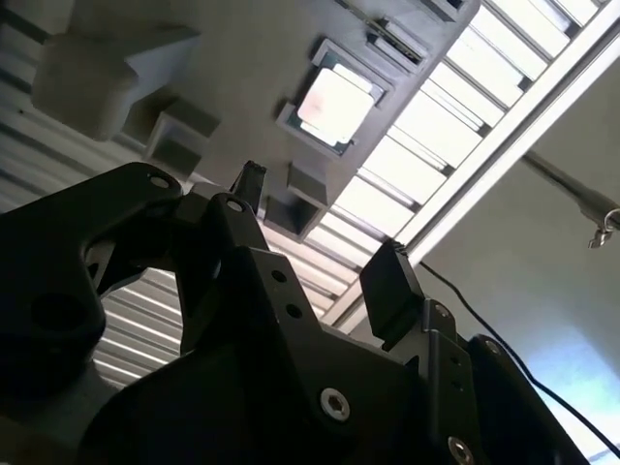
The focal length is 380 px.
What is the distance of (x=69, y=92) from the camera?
136 millimetres

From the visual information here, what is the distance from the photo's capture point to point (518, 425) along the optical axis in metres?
0.090

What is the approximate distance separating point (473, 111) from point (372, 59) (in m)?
0.089

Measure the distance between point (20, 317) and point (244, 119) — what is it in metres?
0.242

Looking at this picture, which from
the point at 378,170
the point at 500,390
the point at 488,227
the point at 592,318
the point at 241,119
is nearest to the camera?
the point at 500,390

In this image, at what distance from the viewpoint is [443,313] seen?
116 mm

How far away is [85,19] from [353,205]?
22.9 centimetres

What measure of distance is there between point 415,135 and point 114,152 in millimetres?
234

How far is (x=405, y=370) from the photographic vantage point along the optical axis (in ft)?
0.288

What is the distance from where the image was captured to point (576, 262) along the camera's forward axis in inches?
54.53

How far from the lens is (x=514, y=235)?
131.9 cm

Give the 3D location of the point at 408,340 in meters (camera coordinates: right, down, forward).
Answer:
(0.027, 0.030, 0.106)

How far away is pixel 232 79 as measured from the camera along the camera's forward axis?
0.264 metres

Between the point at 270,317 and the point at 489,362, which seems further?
the point at 489,362

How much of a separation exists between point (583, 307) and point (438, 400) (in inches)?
71.06

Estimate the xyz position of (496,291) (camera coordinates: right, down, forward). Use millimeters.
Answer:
(715, 226, 1454)

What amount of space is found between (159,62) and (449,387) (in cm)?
19.5

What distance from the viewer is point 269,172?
0.301m

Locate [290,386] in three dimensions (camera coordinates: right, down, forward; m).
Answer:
(-0.003, 0.026, 0.064)

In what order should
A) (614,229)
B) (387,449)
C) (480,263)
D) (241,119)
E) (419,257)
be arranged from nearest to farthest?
(387,449)
(241,119)
(419,257)
(614,229)
(480,263)

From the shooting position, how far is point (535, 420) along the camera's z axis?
3.44 inches

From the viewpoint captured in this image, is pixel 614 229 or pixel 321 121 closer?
pixel 321 121

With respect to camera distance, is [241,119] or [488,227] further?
[488,227]
